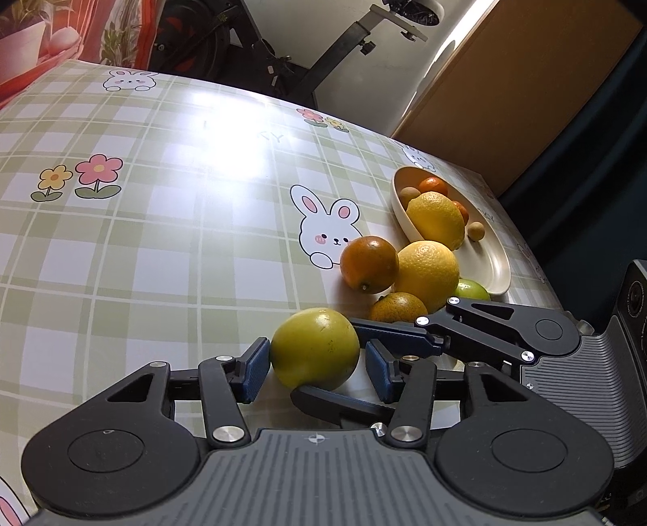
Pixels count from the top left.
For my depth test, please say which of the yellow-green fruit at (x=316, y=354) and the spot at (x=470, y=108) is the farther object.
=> Seen from the camera, of the yellow-green fruit at (x=316, y=354) and the spot at (x=470, y=108) the further one is the spot at (x=470, y=108).
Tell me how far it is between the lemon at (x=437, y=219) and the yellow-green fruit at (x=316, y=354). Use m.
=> The 3D distance between the lemon at (x=437, y=219) and the yellow-green fruit at (x=316, y=354) comes to 0.191 m.
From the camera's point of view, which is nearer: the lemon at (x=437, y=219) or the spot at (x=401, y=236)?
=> Looking at the lemon at (x=437, y=219) and the spot at (x=401, y=236), the camera sits closer to the lemon at (x=437, y=219).
